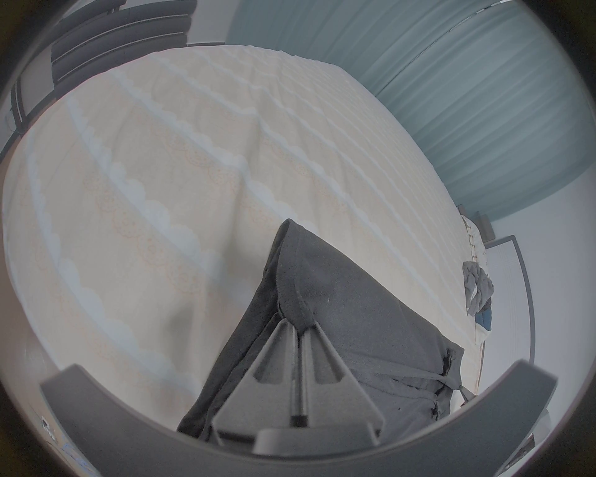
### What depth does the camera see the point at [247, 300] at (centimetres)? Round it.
Around 10 cm

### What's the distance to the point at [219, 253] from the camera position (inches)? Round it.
Around 4 in

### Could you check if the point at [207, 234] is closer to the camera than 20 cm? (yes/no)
Yes

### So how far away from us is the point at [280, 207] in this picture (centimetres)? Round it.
Around 14 cm

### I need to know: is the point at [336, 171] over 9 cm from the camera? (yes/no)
Yes

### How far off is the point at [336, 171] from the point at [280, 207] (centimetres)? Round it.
Around 11 cm

